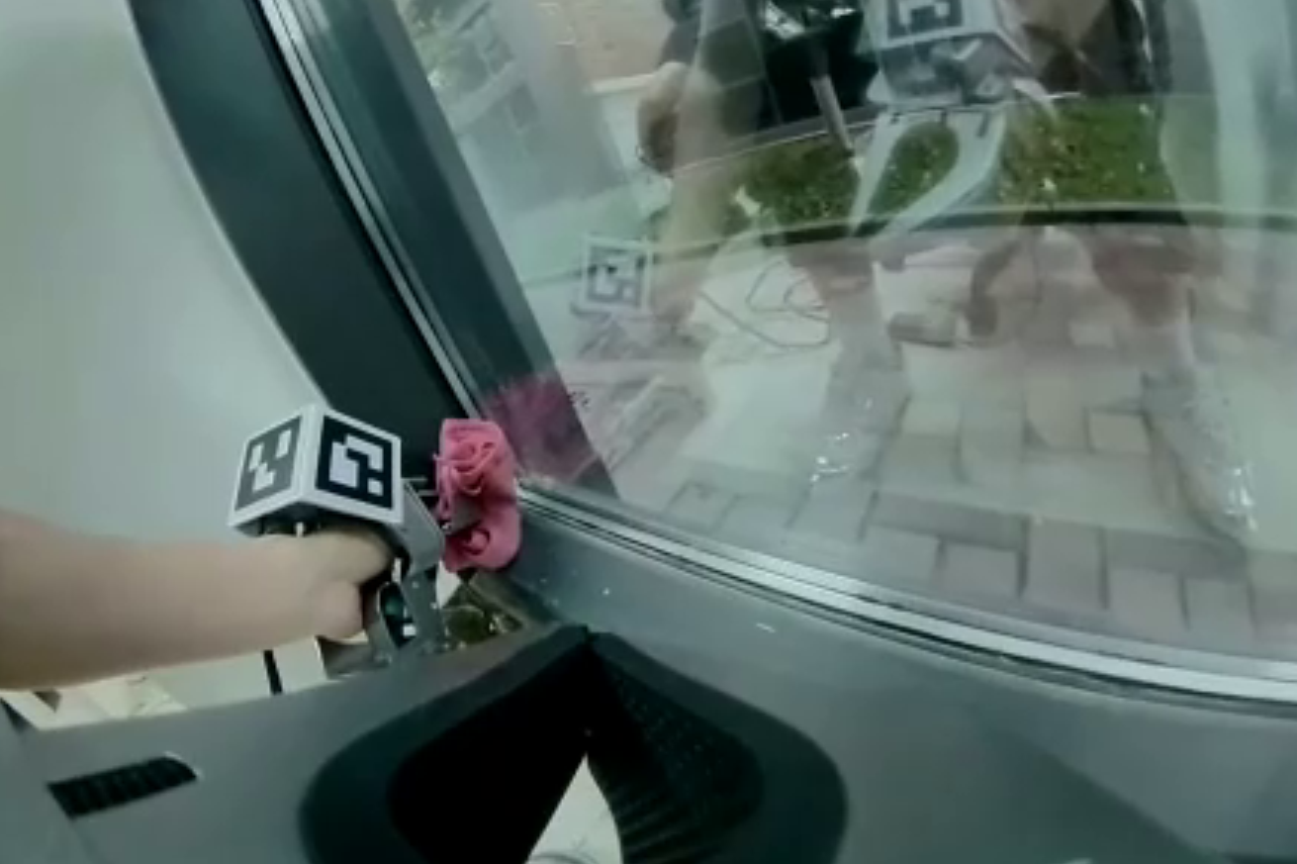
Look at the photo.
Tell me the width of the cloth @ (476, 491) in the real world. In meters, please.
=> 0.068m
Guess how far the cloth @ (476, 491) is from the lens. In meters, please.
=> 0.360m
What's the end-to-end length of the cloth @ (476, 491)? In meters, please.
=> 0.129m
